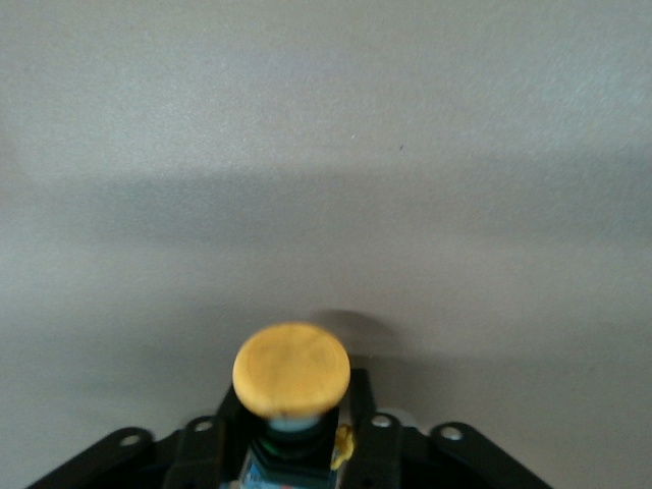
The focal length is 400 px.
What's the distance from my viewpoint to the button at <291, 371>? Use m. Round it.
0.12 m
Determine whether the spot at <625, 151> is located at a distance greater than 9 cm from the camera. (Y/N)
Y
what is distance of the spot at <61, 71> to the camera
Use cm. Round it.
16 cm
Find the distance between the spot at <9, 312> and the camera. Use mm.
194 mm
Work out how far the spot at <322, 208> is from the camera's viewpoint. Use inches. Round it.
6 in
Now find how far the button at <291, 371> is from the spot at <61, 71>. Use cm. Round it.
15 cm
